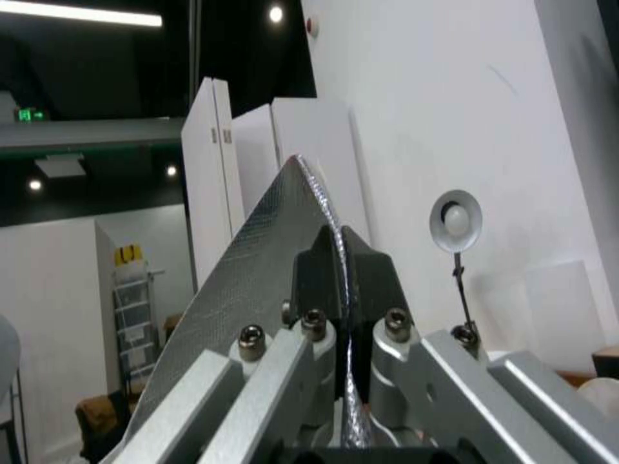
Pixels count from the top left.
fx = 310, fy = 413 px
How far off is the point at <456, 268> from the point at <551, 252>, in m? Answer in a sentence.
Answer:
As the crow flies, the point at <551, 252> to the point at <456, 268> is 0.24 m.
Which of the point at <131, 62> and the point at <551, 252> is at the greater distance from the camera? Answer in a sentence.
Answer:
Checking the point at <131, 62> against the point at <551, 252>, the farther from the camera turns out to be the point at <131, 62>.
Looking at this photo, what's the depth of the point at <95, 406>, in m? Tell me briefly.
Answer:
The point at <95, 406> is at a depth of 2.31 m.
